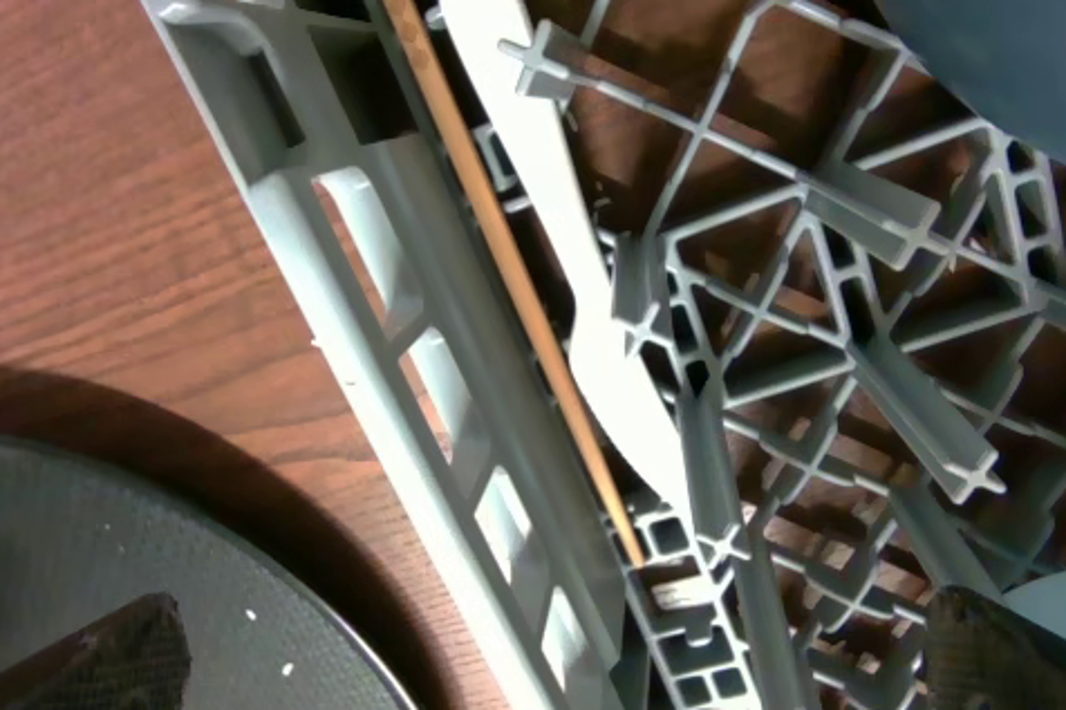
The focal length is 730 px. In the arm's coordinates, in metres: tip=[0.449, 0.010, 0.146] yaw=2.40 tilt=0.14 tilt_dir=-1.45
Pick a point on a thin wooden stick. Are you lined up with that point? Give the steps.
Thin wooden stick: pixel (480, 180)
Where the gripper would land: (602, 364)
Offset right in the image ≈ -0.036 m
Offset up in the image ≈ 0.051 m
Image right, in the arm's axes = (cos(yaw), sin(yaw)) = (cos(2.40), sin(2.40)) = (-0.737, 0.675)
Image up, in the arm's axes = (-sin(yaw), cos(yaw)) = (-0.675, -0.737)
Move = offset right × image right + offset up × image up = -0.036 × (-0.737, 0.675) + 0.051 × (-0.675, -0.737) = (-0.008, -0.062) m
Target = tip + move = (0.449, 0.010) + (-0.008, -0.062) = (0.441, -0.052) m
Length of the move = √((-0.008)² + (-0.062)²) = 0.063 m
Lined up (within 0.02 m)? 0.063 ≥ 0.02, so no
